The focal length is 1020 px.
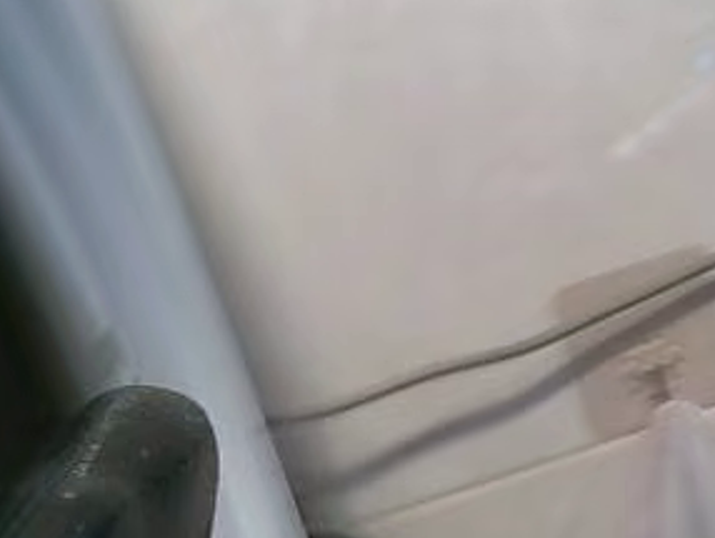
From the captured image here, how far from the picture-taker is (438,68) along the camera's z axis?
505mm

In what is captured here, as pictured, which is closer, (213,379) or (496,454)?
(213,379)

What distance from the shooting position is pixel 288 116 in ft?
1.68

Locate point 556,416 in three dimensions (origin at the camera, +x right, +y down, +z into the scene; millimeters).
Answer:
(103, 76, 512)

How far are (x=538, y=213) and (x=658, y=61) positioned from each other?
0.310 feet

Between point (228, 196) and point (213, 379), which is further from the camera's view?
point (228, 196)

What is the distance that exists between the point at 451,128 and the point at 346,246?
0.08 metres

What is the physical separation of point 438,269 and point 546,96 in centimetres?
10.0

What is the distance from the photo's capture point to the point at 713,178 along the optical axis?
1.644 feet

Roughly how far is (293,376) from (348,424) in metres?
0.04

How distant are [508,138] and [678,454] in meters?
0.18

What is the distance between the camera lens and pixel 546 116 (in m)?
0.50

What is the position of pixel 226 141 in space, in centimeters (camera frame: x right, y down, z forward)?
(-6.2, -6.2, 51.6)

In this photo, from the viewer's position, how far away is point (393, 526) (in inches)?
20.73

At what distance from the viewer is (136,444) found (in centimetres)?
8.7

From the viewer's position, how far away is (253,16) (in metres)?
0.51

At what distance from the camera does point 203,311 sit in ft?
1.04

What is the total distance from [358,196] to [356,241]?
2.2 centimetres

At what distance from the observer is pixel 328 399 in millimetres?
527

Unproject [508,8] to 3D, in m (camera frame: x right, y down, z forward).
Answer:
(0.075, -0.125, 0.501)

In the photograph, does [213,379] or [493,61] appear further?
[493,61]
